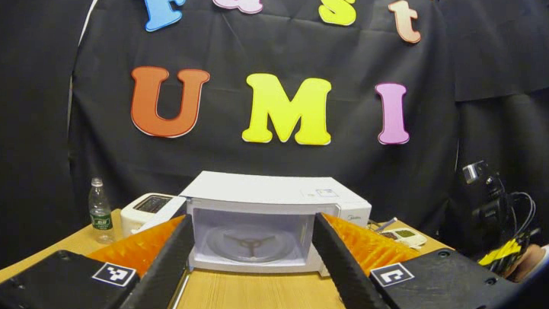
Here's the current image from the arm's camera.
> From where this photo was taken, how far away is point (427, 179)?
Approx. 94.7 cm.
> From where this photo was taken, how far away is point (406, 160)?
Approx. 93.2 cm.
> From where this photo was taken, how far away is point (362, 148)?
Approx. 90.3 cm.
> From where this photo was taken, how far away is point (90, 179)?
Approx. 75.1 cm.
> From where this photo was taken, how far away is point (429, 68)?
Approx. 92.0 cm.
